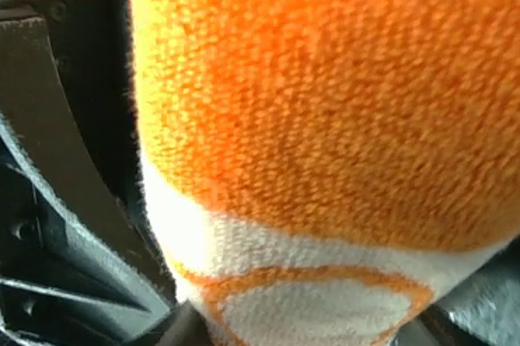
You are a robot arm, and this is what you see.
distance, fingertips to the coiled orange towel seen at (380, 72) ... 9.3 cm
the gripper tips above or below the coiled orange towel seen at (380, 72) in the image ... below
